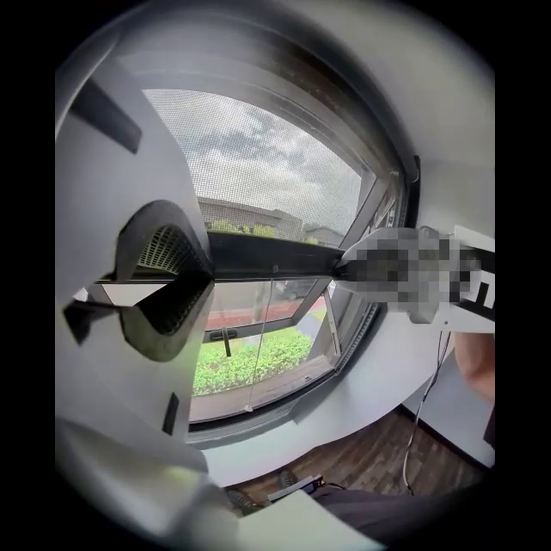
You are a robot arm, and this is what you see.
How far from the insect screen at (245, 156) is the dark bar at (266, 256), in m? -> 0.23
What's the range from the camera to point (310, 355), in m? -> 0.60
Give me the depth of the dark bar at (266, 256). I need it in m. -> 0.12
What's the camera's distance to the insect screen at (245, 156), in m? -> 0.19
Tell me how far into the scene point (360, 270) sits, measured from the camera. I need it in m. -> 0.14
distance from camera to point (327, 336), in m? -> 0.56
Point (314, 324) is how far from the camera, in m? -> 0.65
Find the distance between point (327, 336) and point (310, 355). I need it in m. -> 0.15
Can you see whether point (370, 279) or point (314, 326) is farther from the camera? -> point (314, 326)
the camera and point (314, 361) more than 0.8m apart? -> No.
